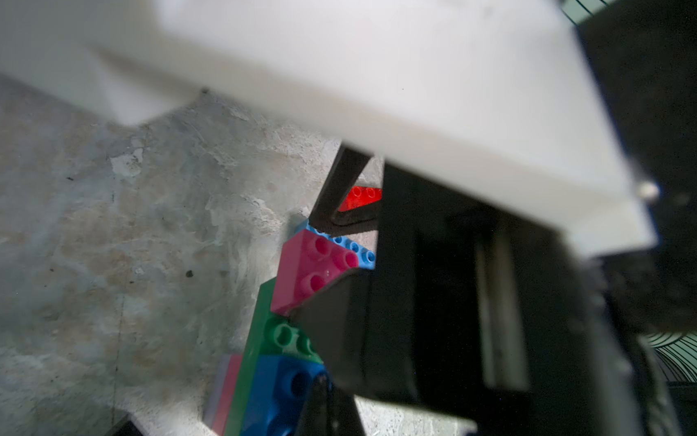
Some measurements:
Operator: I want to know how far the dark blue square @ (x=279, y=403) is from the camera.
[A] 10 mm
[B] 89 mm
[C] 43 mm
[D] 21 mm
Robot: B
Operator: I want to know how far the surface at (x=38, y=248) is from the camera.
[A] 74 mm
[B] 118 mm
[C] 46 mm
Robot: B
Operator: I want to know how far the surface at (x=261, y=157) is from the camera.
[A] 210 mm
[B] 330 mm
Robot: A
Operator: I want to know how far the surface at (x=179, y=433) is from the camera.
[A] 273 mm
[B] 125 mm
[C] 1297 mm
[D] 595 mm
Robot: B
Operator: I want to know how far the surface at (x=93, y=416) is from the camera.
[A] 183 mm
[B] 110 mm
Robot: B
